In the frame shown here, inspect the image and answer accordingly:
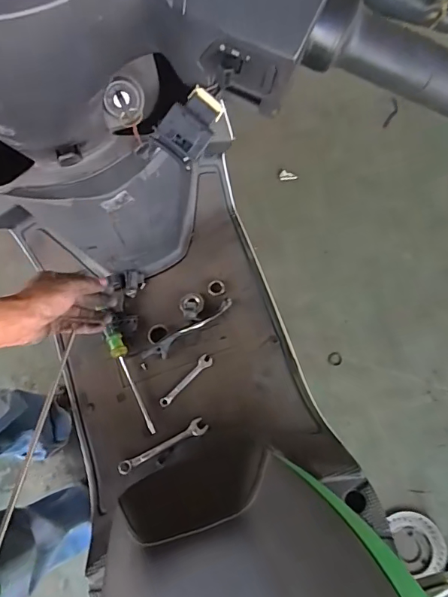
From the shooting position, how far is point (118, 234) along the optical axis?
805mm

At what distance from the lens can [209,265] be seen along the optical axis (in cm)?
90.3

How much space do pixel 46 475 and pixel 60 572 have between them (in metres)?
0.237

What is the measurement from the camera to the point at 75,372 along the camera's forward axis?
852 mm

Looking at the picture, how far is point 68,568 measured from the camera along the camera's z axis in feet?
3.731

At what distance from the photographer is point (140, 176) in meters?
0.705

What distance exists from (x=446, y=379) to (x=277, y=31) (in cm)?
120.8

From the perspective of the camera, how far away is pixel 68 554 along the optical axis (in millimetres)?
950

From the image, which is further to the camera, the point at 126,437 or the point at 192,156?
the point at 126,437

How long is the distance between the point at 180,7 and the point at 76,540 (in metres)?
1.012

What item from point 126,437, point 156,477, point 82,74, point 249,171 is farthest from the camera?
point 249,171

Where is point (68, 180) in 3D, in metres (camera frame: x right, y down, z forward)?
(-0.177, -0.134, 0.513)

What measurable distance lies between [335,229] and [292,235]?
0.130 meters

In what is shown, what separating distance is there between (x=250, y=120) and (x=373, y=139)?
1.323 ft

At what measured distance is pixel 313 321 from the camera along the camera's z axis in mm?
1307

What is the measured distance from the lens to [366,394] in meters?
1.217

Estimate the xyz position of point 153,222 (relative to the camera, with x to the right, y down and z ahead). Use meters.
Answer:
(-0.124, -0.134, 0.793)

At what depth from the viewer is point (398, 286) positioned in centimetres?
126.3

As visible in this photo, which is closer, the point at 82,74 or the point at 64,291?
the point at 82,74

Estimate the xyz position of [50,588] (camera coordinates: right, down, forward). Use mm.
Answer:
(-429, 717, 1116)

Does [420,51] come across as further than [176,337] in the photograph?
No

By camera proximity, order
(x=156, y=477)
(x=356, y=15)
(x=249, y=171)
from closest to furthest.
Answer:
(x=356, y=15), (x=156, y=477), (x=249, y=171)

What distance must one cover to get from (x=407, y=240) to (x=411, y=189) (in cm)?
14.4
